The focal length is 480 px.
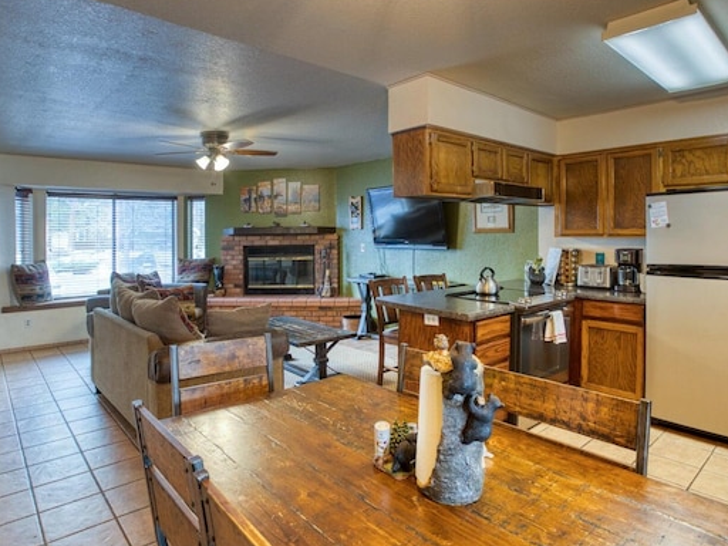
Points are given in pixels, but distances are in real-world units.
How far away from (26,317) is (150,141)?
2.79 metres

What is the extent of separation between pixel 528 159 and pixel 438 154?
123cm

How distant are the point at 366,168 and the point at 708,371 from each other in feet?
15.3

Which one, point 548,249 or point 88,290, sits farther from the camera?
point 88,290

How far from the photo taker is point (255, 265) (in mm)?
7168

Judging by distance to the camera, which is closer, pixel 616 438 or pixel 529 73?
pixel 616 438

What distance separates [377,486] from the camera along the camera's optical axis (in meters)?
1.12

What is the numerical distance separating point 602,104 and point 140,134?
422 cm

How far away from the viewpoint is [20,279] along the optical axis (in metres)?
5.67

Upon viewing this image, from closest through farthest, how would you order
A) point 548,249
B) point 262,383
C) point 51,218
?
point 262,383 < point 548,249 < point 51,218

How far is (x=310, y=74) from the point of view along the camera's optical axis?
3.11 meters

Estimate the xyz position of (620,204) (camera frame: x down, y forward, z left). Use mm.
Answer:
(-567, 3994, -2110)

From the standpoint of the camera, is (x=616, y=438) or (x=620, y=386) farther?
(x=620, y=386)

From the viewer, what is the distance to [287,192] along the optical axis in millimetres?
7222

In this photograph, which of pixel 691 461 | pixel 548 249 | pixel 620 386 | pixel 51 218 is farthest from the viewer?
pixel 51 218

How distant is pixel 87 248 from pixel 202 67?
14.9 feet

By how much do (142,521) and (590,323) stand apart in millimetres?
3345

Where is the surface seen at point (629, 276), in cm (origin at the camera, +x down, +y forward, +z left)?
(3, 399, -218)

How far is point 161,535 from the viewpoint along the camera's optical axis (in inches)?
47.9

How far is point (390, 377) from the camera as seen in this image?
4.57 metres

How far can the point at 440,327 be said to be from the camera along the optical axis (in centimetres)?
310

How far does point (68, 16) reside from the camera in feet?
7.55

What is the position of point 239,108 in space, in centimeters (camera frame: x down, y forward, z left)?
(-134, 388, 102)
